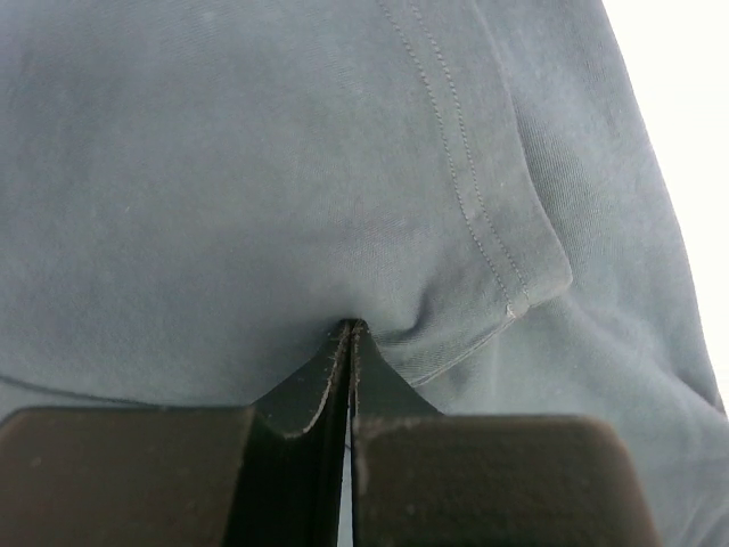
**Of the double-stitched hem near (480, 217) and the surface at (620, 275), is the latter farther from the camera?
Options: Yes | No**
Yes

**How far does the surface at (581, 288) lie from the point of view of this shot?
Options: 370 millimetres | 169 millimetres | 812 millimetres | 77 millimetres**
169 millimetres

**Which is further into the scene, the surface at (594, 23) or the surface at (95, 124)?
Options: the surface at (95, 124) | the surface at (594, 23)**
the surface at (594, 23)

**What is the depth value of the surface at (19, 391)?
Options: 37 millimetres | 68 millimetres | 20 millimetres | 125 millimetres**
125 millimetres

